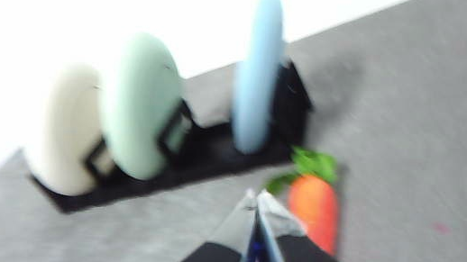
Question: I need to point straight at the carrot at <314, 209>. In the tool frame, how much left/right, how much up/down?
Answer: 2.0 in right, then 5.0 in down

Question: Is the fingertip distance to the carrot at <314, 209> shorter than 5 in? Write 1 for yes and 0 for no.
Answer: 0

